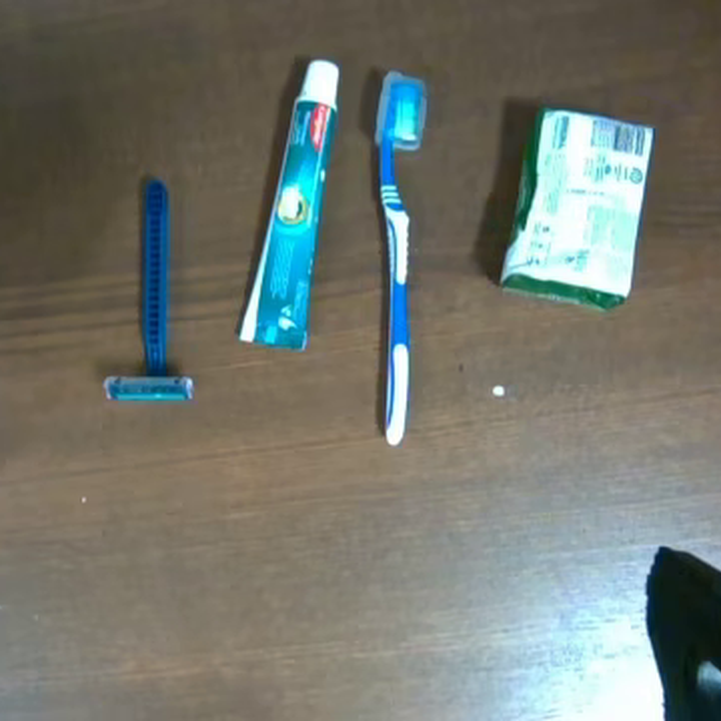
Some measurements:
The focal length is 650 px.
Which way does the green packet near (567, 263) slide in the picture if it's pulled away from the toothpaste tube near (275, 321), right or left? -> Right.
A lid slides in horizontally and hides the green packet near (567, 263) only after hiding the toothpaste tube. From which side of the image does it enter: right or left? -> Left.
